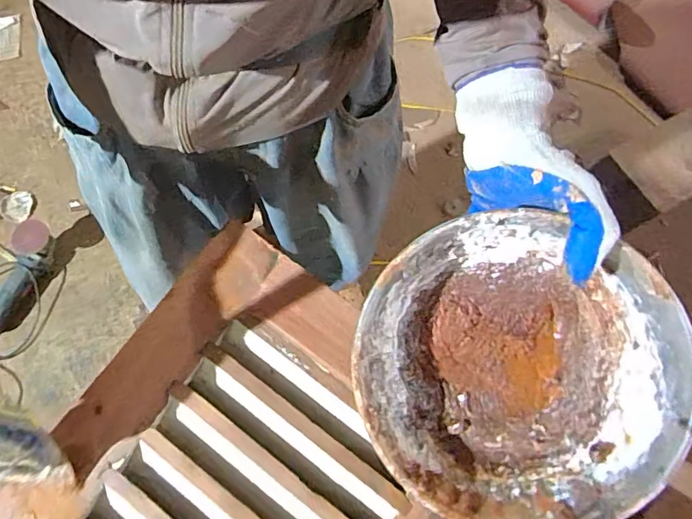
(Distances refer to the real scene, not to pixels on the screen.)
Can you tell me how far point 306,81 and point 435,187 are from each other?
1027 millimetres

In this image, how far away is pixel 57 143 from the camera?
51.23 inches

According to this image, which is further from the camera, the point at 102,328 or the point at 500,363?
the point at 102,328

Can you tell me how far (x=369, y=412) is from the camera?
0.364 metres

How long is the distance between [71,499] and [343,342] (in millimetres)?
256

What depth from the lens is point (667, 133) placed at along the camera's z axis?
1.365 metres

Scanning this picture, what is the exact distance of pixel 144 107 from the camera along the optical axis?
13.92 inches

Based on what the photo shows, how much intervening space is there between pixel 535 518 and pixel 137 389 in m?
0.324

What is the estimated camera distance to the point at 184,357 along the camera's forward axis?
0.435 metres

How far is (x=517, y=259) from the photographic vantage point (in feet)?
1.313

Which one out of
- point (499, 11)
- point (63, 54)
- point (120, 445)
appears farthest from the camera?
point (120, 445)

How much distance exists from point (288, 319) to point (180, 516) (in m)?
0.182

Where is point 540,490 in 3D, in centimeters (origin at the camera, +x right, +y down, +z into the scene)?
(13.7, 16.3, 37.7)

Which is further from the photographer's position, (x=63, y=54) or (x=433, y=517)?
(x=433, y=517)

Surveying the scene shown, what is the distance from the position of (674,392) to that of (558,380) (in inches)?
3.15

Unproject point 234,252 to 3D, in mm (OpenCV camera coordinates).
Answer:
(-107, -7, 459)

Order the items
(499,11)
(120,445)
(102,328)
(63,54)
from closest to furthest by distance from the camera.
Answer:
1. (499,11)
2. (63,54)
3. (120,445)
4. (102,328)

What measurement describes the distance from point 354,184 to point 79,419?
1.225 ft

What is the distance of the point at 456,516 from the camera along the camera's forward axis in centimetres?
36.0

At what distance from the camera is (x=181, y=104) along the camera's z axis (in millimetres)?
357

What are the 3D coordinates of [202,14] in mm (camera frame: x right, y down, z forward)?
(-83, -141, 265)

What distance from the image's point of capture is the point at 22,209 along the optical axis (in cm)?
124.6

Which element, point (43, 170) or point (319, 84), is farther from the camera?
point (43, 170)
